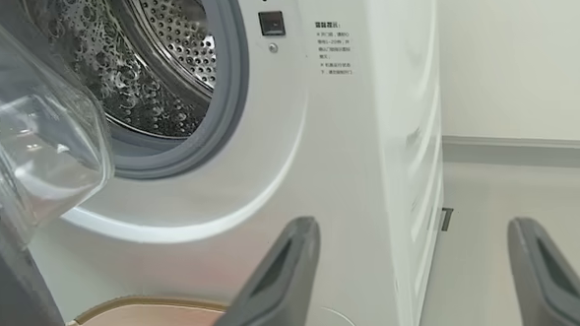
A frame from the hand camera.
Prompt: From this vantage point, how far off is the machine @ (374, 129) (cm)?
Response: 44.5 centimeters.

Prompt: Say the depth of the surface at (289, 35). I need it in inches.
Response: 17.9 inches.

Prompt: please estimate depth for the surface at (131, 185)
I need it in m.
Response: 0.592 meters.

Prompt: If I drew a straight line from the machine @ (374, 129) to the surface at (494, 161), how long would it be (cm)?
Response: 82.2 centimeters.

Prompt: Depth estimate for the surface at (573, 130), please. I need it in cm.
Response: 98.4 centimeters.

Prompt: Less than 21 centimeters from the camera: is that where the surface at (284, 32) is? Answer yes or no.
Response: No.

